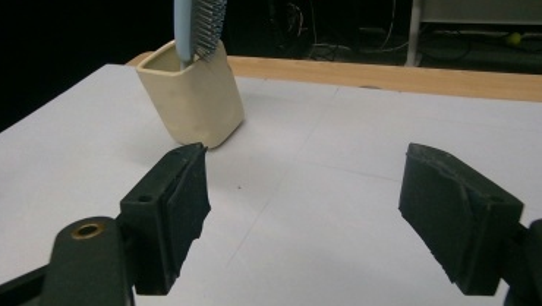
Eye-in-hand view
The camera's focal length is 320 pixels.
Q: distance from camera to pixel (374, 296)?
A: Estimated at 22.6 centimeters.
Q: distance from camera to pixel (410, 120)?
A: Estimated at 35.6 centimeters.
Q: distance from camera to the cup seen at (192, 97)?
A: Estimated at 33.4 centimeters.
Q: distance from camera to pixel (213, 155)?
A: Estimated at 38.3 centimeters.
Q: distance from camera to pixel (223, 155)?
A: Estimated at 37.9 centimeters.
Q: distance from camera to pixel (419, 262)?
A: Estimated at 23.7 centimeters.
